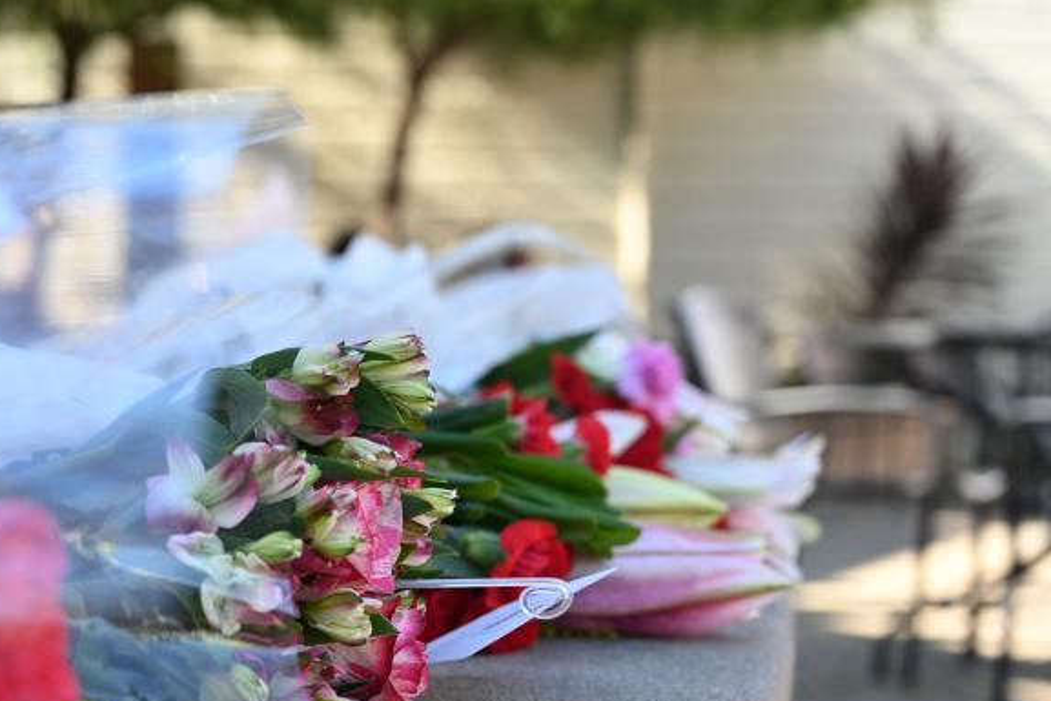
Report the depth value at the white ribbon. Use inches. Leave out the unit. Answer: 45.8
